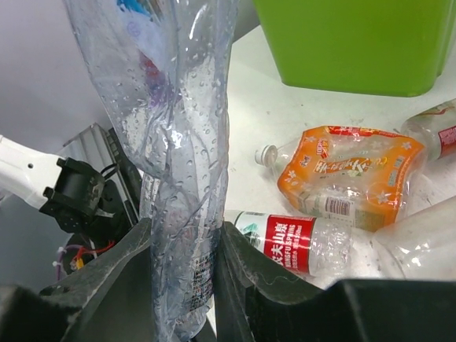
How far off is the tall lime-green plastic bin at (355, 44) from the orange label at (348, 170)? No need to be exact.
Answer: ~0.18 metres
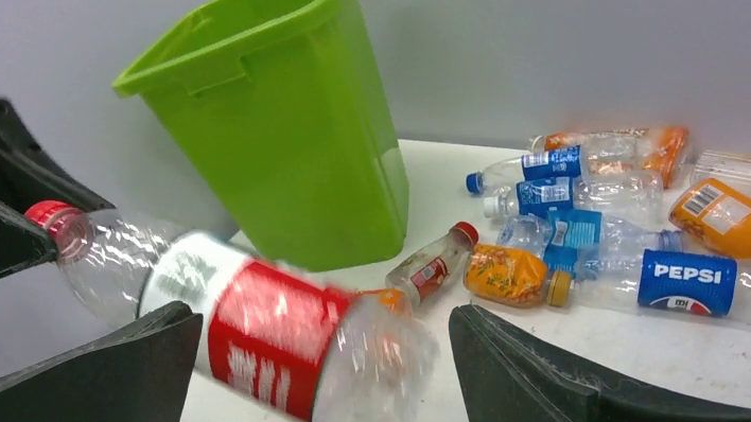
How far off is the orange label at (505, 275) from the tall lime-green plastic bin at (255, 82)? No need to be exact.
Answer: ~0.36 metres
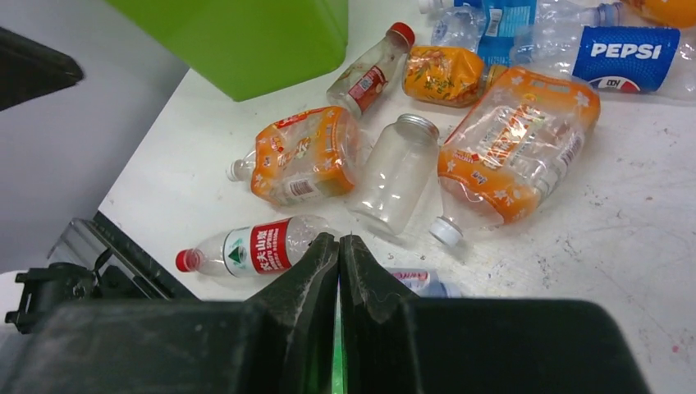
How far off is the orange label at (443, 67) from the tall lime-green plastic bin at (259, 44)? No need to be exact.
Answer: ~0.26 metres
